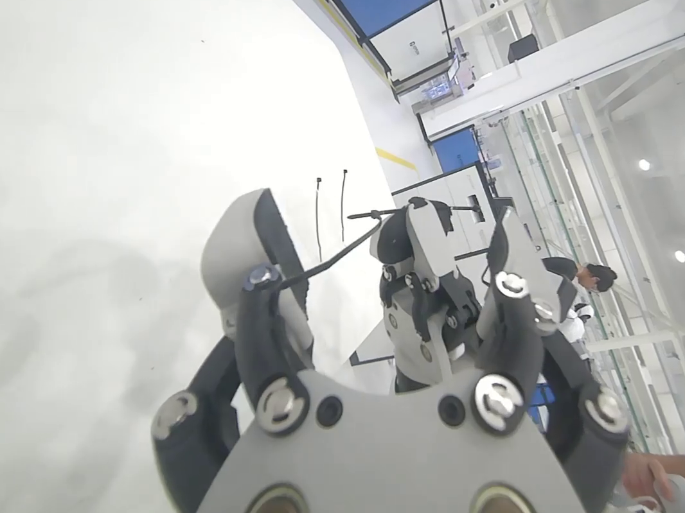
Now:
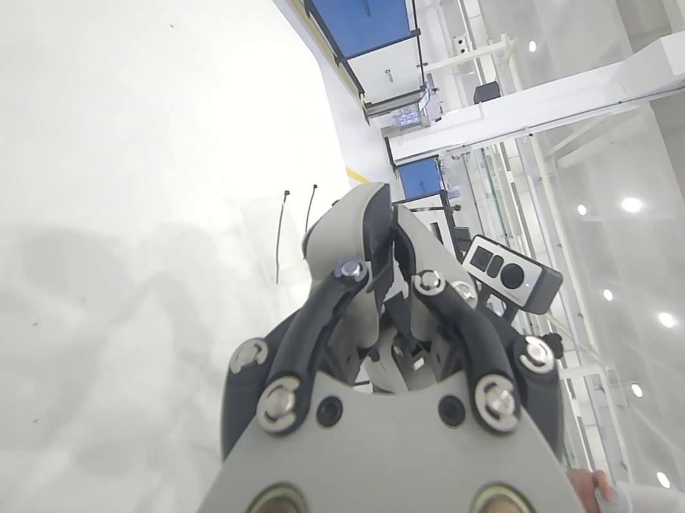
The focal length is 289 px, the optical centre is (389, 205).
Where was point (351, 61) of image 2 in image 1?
[374, 40]
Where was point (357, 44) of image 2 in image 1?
[378, 20]
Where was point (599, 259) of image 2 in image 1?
[668, 216]
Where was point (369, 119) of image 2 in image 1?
[398, 97]
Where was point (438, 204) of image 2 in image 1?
[475, 176]
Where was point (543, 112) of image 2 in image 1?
[592, 59]
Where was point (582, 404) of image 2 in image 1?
[653, 372]
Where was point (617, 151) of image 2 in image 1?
[683, 93]
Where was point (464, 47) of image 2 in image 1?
[494, 1]
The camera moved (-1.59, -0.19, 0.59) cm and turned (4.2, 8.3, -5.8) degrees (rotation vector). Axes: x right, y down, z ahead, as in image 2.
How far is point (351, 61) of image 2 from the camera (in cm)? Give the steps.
Match in image 1: (374, 40)
Lens distortion: small
With the camera's turn undone = (374, 40) rotated by (-4.2, -8.3, 5.8) degrees = (348, 62)
Shift in x = 348 - 351 = -3 px, too small to triangulate
Depth by eye ≈ 279.0 cm
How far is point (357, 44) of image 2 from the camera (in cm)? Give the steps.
Match in image 1: (378, 20)
Lens distortion: small
With the camera's turn undone = (378, 20) rotated by (-4.2, -8.3, 5.8) degrees = (354, 44)
Shift in x = 354 - 357 = -3 px, too small to triangulate
Depth by eye ≈ 254.0 cm
